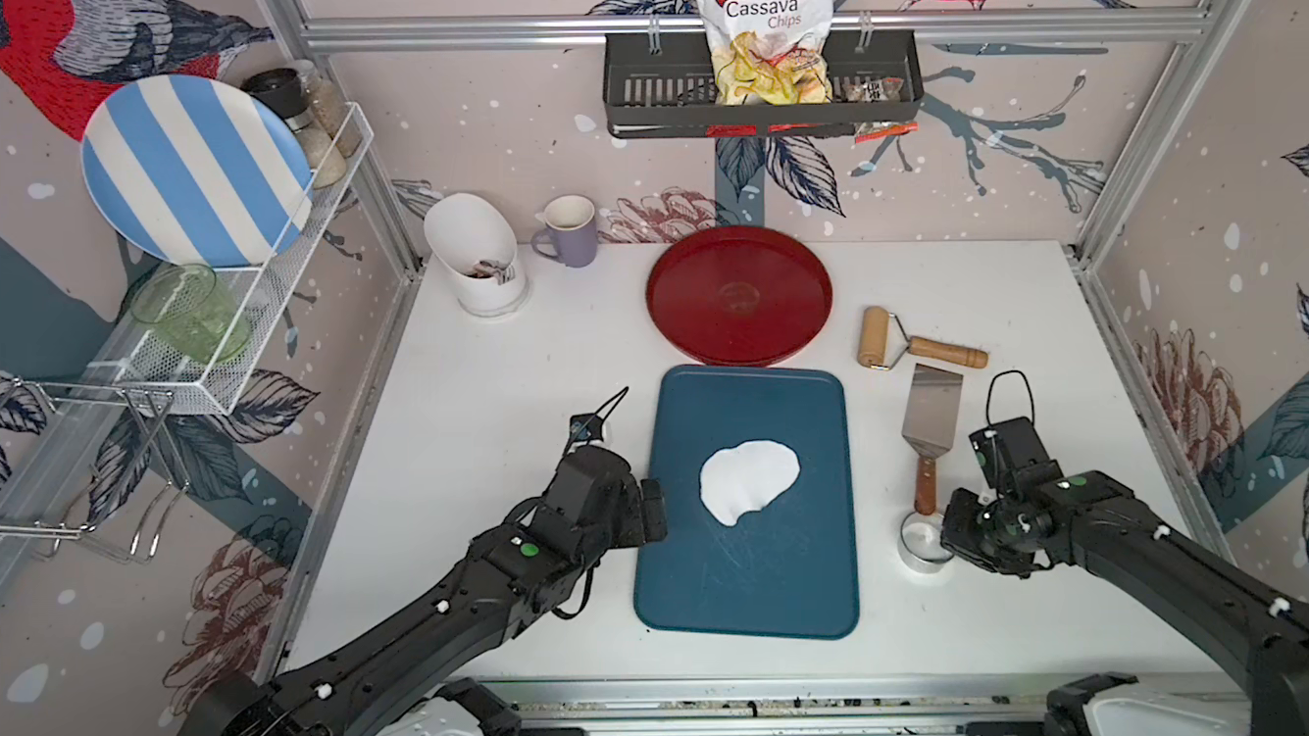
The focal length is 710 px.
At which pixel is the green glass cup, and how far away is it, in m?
(186, 304), 0.719 m
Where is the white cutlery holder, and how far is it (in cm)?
(474, 235), 109.9 cm
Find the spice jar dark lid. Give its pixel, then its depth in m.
(286, 92), 0.802 m
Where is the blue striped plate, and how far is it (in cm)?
(195, 171), 74.1 cm
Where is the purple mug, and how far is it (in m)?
(569, 234), 1.164 m
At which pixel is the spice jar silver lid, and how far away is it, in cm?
(327, 108), 86.9 cm
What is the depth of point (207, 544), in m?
0.819
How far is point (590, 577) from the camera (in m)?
0.737
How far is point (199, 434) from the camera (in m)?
0.796
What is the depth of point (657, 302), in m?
1.182
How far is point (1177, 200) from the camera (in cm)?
105.3
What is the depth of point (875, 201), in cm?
123.0
